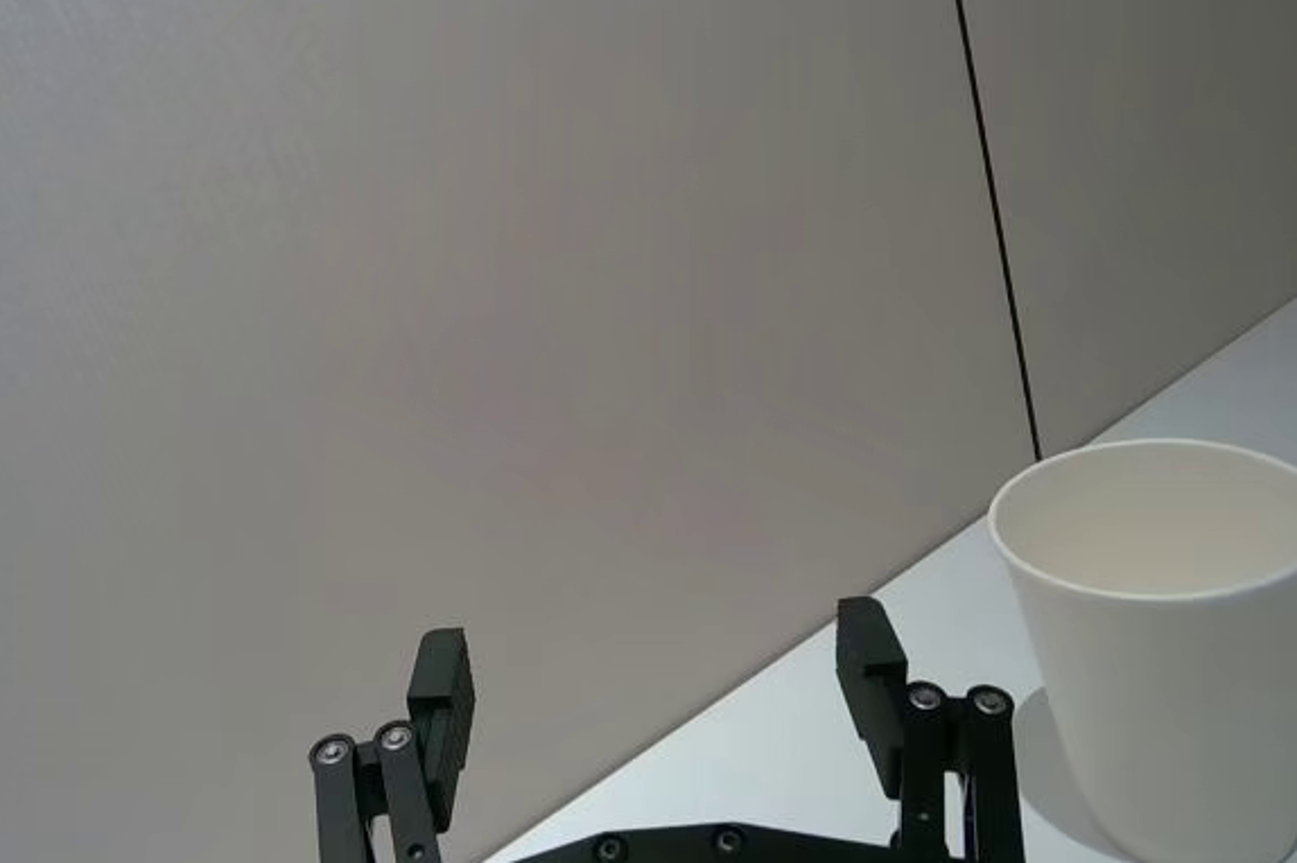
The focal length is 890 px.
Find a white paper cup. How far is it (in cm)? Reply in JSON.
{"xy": [1169, 658], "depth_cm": 23.7}
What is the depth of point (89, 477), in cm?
26.9
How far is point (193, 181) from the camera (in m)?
0.275
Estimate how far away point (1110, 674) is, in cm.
25.5
